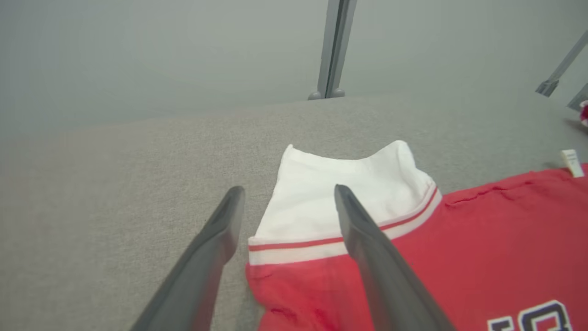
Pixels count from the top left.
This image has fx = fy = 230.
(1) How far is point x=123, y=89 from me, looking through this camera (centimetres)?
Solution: 48.1 centimetres
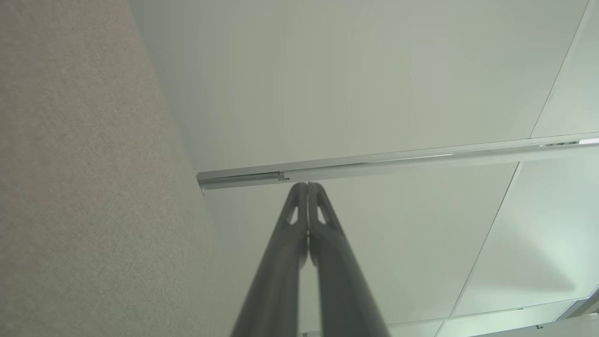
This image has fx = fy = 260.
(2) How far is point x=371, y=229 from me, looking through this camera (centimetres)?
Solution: 90.5 centimetres
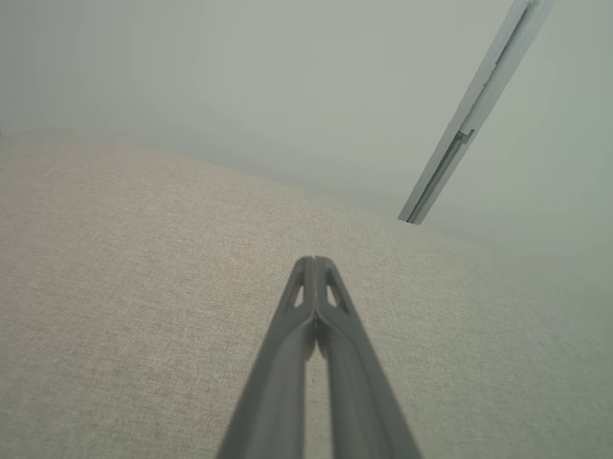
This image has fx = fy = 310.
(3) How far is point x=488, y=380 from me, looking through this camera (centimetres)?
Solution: 24.0 centimetres
